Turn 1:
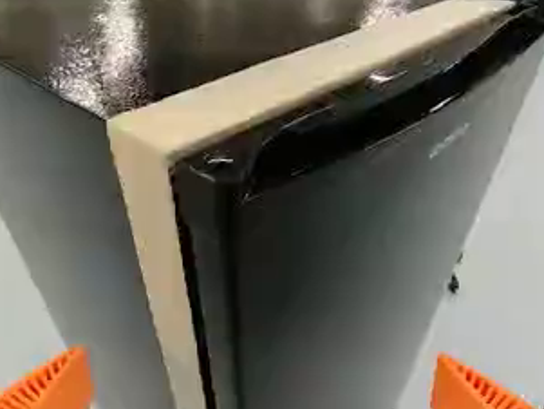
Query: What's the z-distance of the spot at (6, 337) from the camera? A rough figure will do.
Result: 103 cm
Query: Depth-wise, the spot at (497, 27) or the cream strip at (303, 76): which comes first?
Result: The cream strip at (303, 76)
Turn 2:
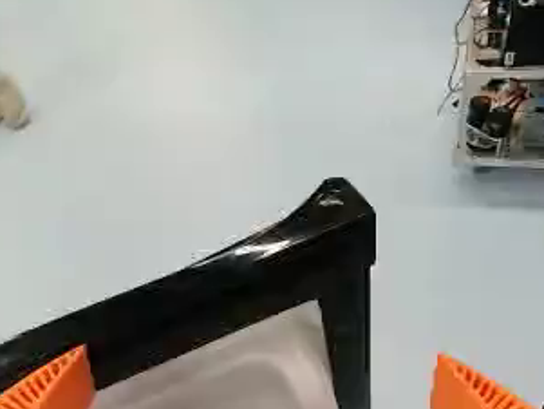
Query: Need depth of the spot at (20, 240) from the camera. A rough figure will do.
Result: 157 cm
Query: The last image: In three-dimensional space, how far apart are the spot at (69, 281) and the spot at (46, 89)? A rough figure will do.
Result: 166 cm
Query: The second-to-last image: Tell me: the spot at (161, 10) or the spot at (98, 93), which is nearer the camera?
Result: The spot at (98, 93)
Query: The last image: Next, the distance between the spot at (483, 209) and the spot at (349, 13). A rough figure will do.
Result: 166 cm
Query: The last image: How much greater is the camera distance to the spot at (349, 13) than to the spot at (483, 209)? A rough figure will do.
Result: 128 cm
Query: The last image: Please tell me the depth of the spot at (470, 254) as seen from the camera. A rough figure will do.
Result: 115 cm
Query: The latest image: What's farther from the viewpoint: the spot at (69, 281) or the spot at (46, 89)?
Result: The spot at (46, 89)
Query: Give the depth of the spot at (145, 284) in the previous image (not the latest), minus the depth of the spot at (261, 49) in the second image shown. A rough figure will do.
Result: -212 cm
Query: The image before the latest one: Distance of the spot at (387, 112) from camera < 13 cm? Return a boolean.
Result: False
